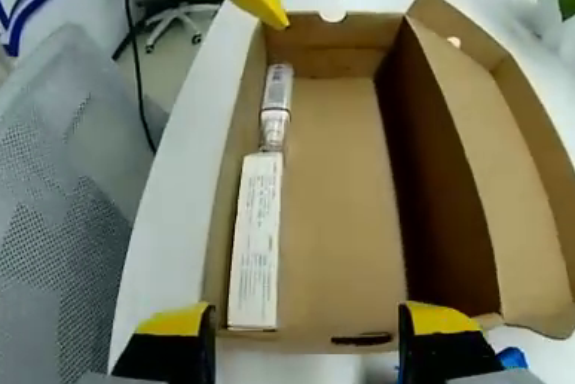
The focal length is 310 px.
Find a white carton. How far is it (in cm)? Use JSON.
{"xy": [253, 276], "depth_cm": 16.9}
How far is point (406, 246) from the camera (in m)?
0.239
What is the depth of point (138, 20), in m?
1.894
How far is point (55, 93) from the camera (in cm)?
21.6
